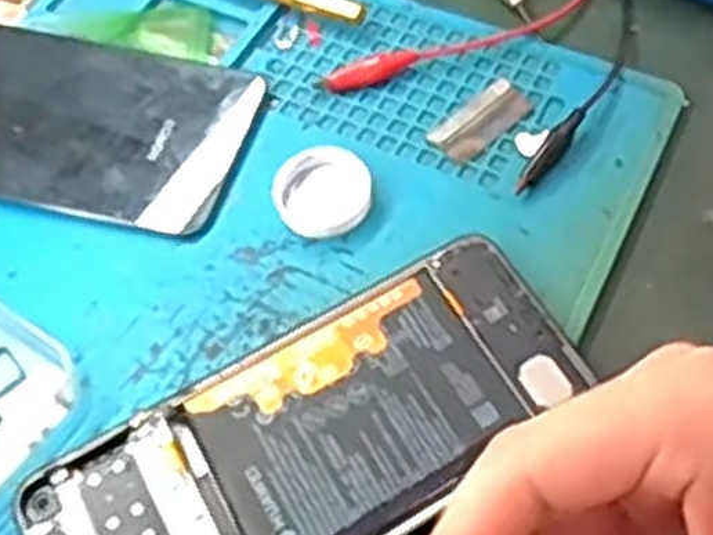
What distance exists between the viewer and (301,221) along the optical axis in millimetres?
364

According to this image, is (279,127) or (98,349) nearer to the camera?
(98,349)

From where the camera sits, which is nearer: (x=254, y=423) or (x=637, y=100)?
(x=254, y=423)

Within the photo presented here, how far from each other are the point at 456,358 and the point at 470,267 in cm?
3.2

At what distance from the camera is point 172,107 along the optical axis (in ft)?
1.289

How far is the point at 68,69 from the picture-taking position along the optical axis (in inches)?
16.05

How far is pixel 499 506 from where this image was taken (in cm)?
22.4

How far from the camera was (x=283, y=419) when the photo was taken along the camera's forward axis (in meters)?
0.322

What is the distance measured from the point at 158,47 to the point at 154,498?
0.573ft

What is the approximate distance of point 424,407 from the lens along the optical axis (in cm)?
31.8

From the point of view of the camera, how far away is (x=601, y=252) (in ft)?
1.131

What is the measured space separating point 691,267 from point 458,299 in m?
0.077

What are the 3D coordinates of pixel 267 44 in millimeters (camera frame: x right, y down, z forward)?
(-34, -85, 410)

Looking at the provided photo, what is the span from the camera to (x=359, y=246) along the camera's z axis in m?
0.359

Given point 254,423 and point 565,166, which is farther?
point 565,166

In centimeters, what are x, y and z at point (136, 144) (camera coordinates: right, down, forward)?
(-7.6, -4.4, 38.6)

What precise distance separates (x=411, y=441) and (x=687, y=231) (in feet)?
0.382

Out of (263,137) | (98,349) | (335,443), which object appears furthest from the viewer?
(263,137)

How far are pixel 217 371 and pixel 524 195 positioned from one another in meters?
0.114

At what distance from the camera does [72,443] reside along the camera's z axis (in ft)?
1.096

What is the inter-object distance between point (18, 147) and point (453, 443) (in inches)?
7.43

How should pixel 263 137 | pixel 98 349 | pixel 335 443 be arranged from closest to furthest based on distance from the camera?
pixel 335 443, pixel 98 349, pixel 263 137

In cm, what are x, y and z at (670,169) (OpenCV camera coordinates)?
(10.8, -3.3, 35.8)
